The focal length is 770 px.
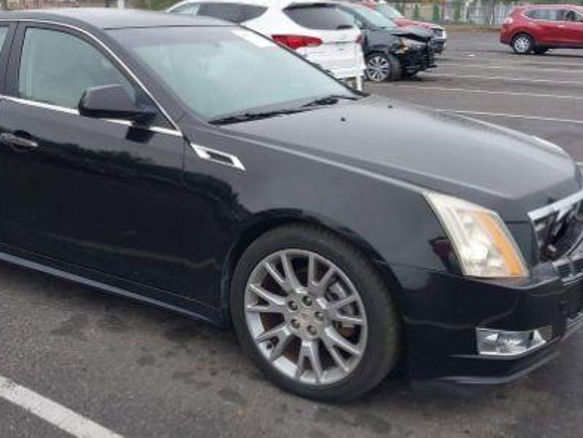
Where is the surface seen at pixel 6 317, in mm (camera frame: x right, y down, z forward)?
(-1474, 510, 3933)

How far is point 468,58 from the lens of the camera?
23.5m

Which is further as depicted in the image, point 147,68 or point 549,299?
point 147,68

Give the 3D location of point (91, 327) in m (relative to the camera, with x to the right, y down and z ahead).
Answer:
(-1.01, 0.55, 3.85)

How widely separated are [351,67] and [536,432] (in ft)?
28.9

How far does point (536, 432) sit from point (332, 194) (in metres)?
1.22

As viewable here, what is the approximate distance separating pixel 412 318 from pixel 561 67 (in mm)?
18960

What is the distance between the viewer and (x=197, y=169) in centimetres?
337

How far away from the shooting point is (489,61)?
22408mm

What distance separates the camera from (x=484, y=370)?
9.86ft

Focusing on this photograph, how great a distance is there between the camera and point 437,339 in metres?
2.97

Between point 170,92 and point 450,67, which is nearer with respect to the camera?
point 170,92

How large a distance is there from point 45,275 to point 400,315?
2394 mm

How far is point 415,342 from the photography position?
301 centimetres

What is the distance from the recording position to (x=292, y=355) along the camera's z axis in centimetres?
336

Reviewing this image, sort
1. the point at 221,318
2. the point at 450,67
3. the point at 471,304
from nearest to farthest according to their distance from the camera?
the point at 471,304 → the point at 221,318 → the point at 450,67

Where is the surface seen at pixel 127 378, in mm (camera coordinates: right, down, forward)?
(-717, 696, 3375)

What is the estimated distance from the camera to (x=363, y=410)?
3205 mm

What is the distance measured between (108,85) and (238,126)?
0.66 m

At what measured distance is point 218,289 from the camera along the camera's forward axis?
3.41 metres

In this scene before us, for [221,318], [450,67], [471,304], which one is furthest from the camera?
[450,67]

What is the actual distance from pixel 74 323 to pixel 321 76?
2.02m

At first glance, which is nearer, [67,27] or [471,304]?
[471,304]
